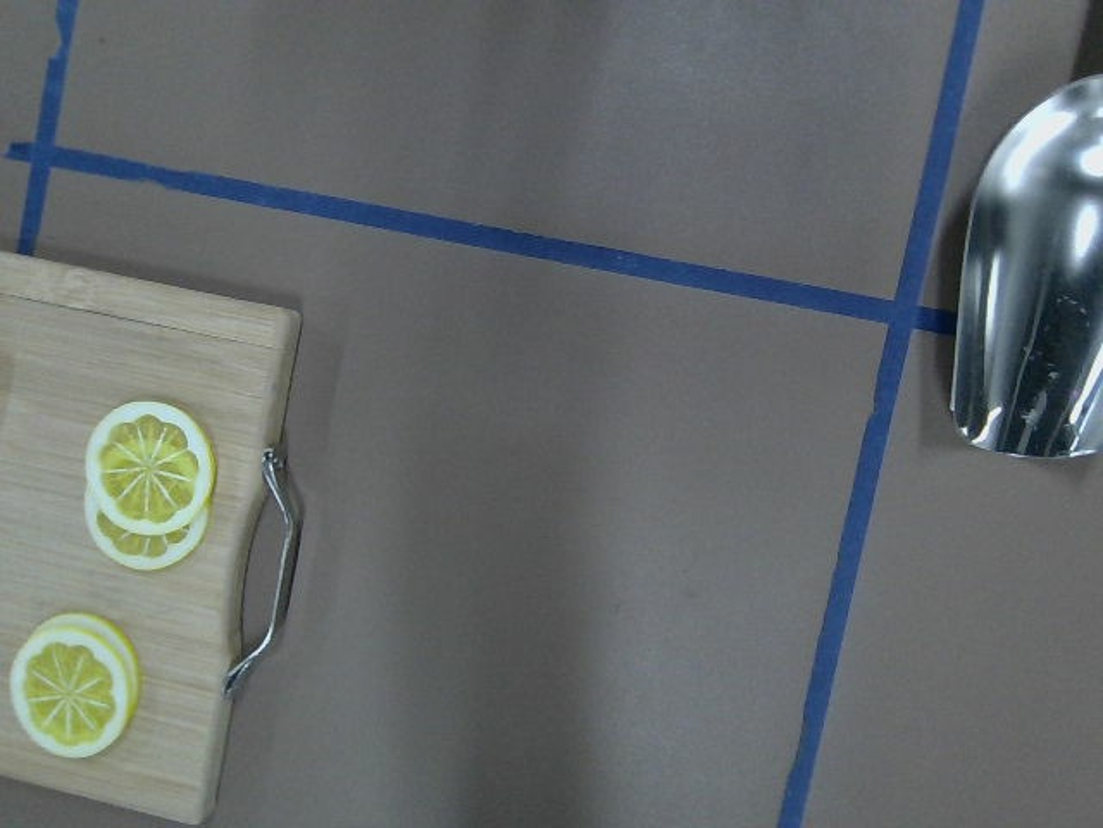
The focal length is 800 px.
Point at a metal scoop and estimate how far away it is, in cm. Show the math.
Location: (1028, 361)
Edges: (1027, 114), (1027, 456)
Size in the image = 456 − 114 = 342 px
Actual size ≈ 13.8 cm
Depth = focal length × actual size / size in the image = 800 × 13.8 / 342 = 32.3 cm
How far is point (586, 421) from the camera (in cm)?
35.6
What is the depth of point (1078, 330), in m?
0.319
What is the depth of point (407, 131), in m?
0.359
